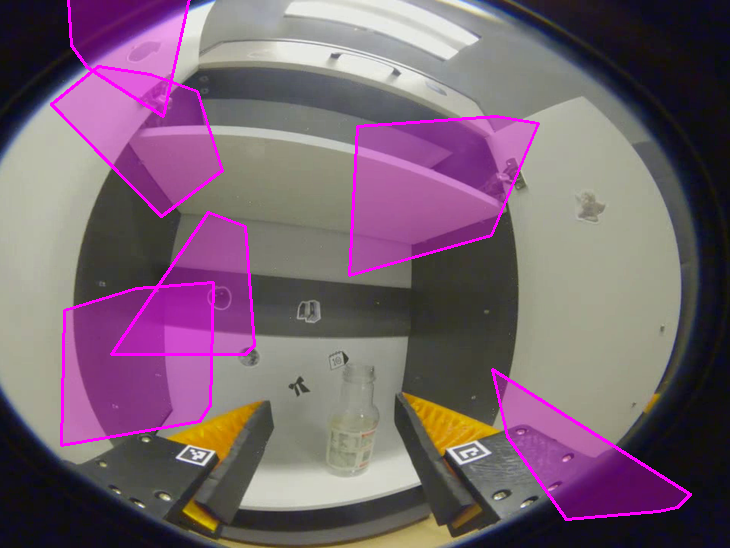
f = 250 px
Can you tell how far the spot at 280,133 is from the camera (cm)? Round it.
About 19 cm.
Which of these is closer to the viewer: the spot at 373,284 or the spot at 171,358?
The spot at 171,358.
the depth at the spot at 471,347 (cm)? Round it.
About 36 cm.
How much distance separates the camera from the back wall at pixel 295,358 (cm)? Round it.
About 41 cm.
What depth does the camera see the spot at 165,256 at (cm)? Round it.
About 31 cm.
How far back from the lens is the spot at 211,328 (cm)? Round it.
About 35 cm.
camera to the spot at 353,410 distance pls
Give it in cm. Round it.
About 25 cm.
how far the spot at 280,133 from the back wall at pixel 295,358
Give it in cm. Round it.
About 41 cm.
